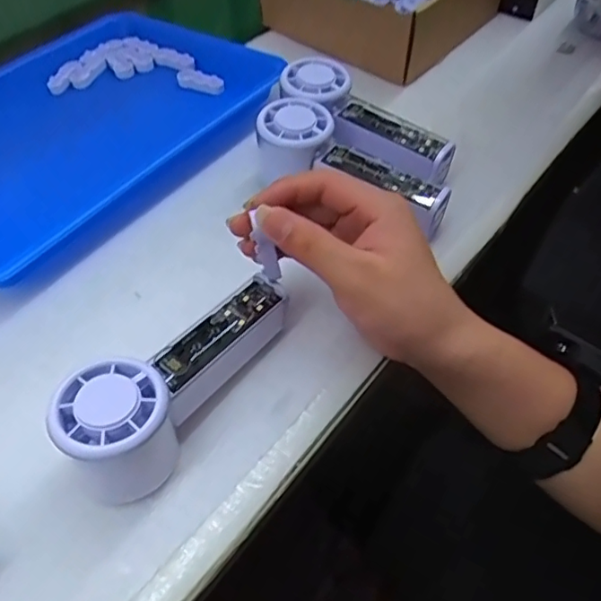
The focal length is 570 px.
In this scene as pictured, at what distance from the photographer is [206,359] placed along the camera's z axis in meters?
0.327

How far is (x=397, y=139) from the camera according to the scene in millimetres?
452

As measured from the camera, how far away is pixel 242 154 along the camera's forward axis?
1.420 feet

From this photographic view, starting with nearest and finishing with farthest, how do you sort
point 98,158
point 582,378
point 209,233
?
point 582,378, point 209,233, point 98,158

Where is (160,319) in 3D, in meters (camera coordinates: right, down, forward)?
(-0.095, 0.013, 0.386)

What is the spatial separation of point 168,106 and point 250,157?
0.576 ft

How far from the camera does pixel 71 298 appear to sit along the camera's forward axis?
402 mm

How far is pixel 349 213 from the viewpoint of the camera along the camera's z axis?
1.075 feet

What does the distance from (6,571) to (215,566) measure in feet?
0.344

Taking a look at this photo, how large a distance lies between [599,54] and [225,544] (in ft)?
1.810

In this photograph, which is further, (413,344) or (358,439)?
(358,439)

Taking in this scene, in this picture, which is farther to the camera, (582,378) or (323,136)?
(323,136)

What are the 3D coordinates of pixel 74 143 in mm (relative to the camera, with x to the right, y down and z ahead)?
(-226, -158, 572)

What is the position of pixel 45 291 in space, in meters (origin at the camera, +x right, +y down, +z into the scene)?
(-0.180, -0.006, 0.404)

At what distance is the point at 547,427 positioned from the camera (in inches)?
13.55

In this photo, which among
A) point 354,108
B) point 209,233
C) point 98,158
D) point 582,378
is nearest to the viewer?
point 582,378

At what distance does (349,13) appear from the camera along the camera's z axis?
0.557m

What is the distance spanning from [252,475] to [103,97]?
43.1cm

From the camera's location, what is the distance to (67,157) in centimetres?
56.9

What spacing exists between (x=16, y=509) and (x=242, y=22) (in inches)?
41.56

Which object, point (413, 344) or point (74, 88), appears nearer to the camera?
point (413, 344)

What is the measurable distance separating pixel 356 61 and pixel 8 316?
42.4 centimetres

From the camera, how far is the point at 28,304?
0.400m
